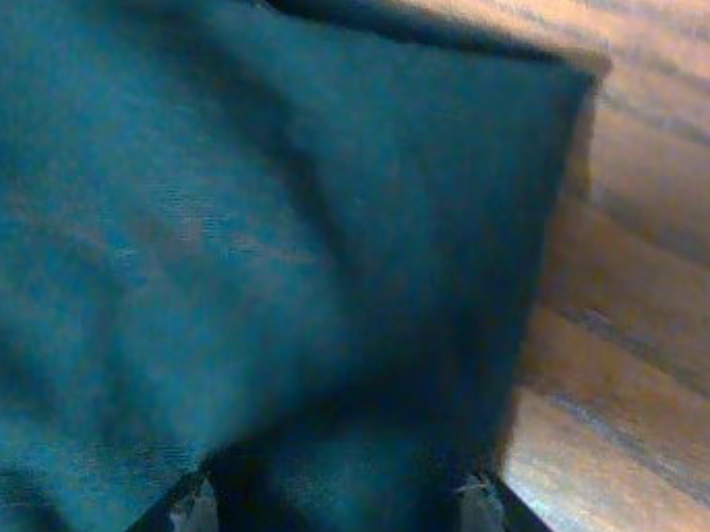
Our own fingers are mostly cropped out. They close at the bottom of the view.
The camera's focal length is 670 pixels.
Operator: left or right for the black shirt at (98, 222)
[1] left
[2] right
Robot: [1] left
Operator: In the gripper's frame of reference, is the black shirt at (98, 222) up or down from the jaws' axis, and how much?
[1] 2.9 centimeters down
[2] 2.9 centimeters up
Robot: [2] 2.9 centimeters up
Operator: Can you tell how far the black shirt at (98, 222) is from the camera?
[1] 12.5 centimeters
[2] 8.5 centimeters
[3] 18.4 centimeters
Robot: [1] 12.5 centimeters
